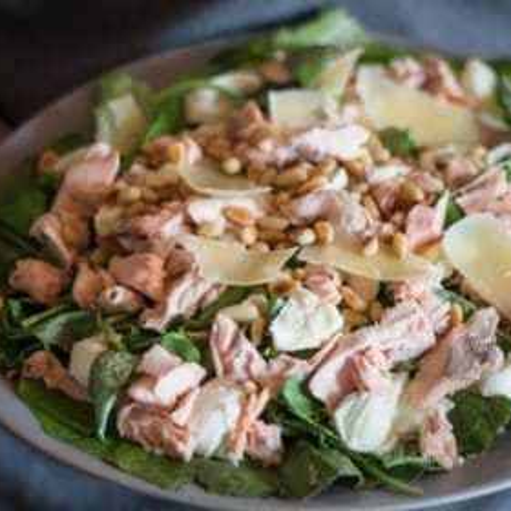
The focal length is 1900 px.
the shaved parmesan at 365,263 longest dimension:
2.2 in.
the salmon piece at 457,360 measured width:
0.8 in.
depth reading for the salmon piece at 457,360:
30.0 in.
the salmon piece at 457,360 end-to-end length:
1.9 in.
